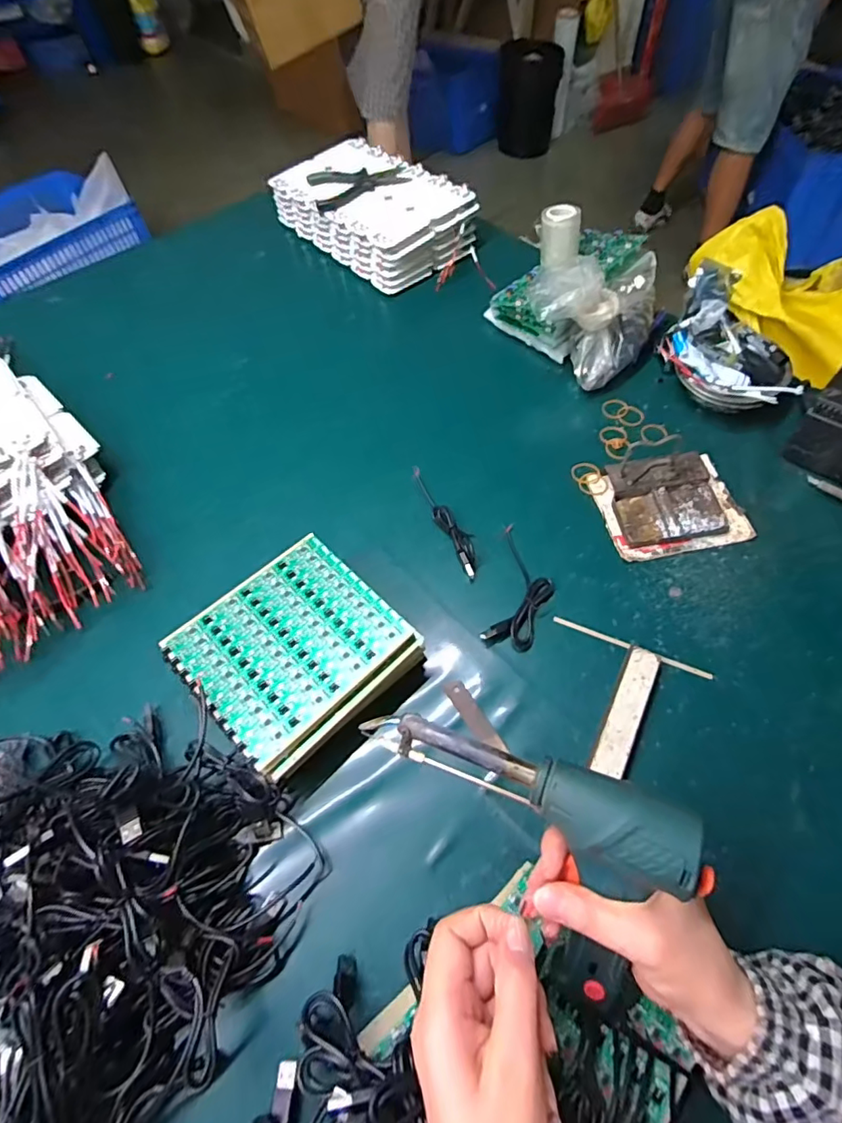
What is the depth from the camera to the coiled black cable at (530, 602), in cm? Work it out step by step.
Edges: (513, 528), (486, 646)
True span across the view ≈ 11.9 cm
Span in the image = √((513 − 486)² + (646 − 528)²) = 121 px
Focal length ≈ 530 px
Depth = focal length × true span / span in the image = 530 × 11.9 / 121 = 52.1 cm
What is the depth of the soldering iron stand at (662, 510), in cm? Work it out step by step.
Edges: (587, 476), (756, 535)
True span across the view ≈ 19.3 cm
Span in the image = √((756 − 587)² + (535 − 476)²) = 179 px
Depth = focal length × true span / span in the image = 530 × 19.3 / 179 = 57.1 cm
